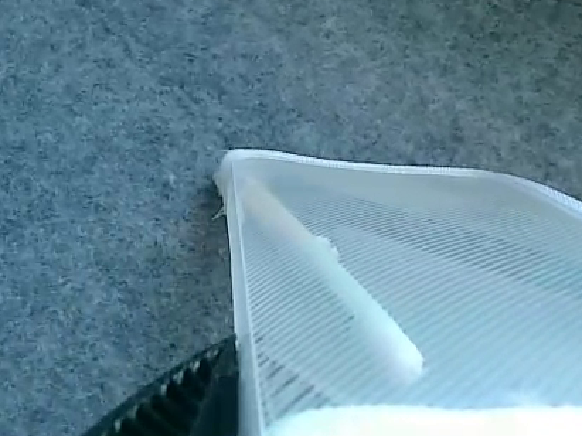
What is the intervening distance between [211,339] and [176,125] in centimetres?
9.6

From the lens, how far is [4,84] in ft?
0.905

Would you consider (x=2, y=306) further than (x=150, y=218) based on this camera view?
No

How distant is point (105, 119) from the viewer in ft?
0.916

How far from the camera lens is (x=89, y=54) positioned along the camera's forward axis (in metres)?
0.288

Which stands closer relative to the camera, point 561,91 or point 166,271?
point 166,271

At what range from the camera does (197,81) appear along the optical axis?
29.3 cm

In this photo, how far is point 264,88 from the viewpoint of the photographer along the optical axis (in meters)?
0.297

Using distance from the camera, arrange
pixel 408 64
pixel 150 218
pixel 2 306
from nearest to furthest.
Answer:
1. pixel 2 306
2. pixel 150 218
3. pixel 408 64

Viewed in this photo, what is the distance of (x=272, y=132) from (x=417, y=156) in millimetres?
67

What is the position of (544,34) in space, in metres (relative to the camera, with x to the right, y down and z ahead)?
(0.126, -0.091, 0.334)

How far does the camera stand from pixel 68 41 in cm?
28.8

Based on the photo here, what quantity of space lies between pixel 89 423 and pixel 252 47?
18.1 cm

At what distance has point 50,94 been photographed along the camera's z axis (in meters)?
0.278

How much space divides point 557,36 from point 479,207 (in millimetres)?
110

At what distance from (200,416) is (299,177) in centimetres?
17.5

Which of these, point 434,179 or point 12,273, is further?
point 434,179

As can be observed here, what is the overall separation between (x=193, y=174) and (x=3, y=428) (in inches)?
4.97

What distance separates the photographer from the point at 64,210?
0.263m

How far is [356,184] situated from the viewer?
0.281 metres

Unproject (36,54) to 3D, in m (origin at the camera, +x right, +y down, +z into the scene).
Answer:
(-0.112, -0.072, 0.283)

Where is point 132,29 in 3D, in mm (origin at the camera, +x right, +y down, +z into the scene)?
(-72, -86, 296)

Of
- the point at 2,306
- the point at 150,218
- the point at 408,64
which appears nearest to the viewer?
the point at 2,306
